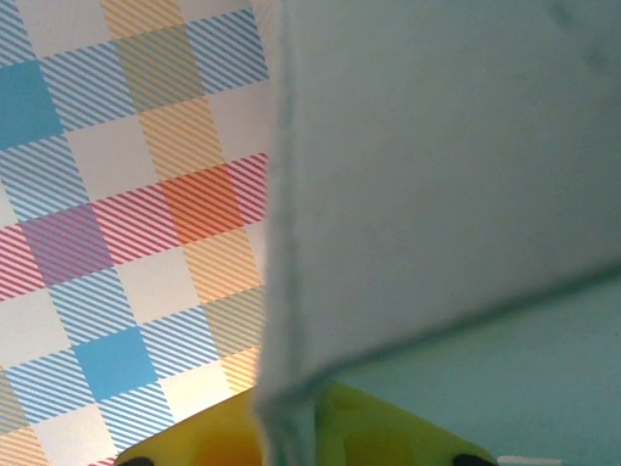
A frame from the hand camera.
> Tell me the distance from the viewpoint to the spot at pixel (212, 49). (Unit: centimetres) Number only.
58.1
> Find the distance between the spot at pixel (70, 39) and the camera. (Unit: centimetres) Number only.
53.9
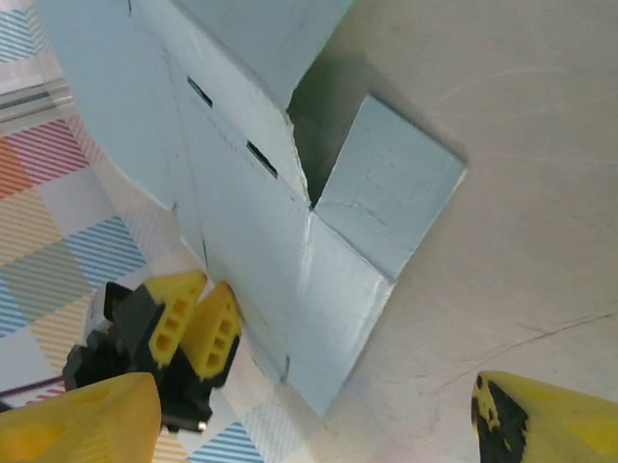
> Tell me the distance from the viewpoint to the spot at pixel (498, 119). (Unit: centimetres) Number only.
9.5
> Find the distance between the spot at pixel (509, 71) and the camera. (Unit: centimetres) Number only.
8.8
